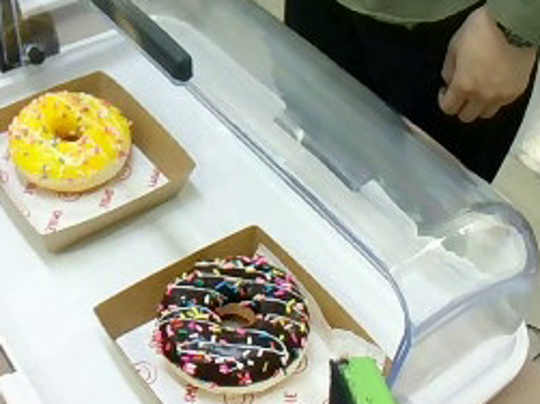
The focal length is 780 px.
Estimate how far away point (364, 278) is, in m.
0.516
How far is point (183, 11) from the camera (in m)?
0.493
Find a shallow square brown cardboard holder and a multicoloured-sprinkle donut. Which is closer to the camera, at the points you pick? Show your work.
Shallow square brown cardboard holder: at (155, 140), depth: about 59.5 cm
Multicoloured-sprinkle donut: at (233, 327), depth: about 45.1 cm
Depths: 45.1 < 59.5
Closer to the camera: multicoloured-sprinkle donut
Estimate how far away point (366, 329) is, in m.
0.486
